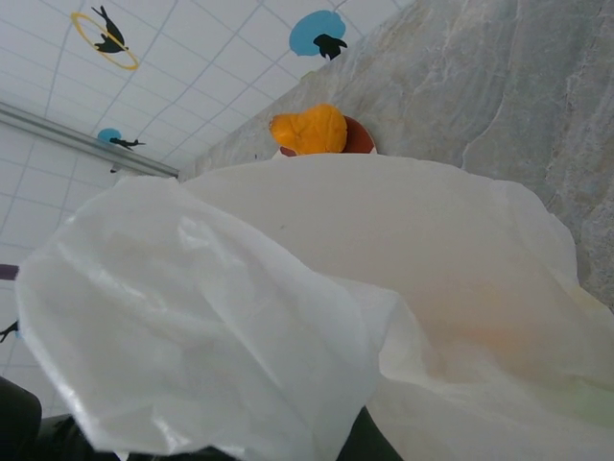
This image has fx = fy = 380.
Measured from the camera, the point at (596, 247) is 223 millimetres away.
In camera coordinates, the point at (20, 375) has a depth of 687 millimetres.
From the point at (479, 36) to the point at (20, 375) it is 890 millimetres.
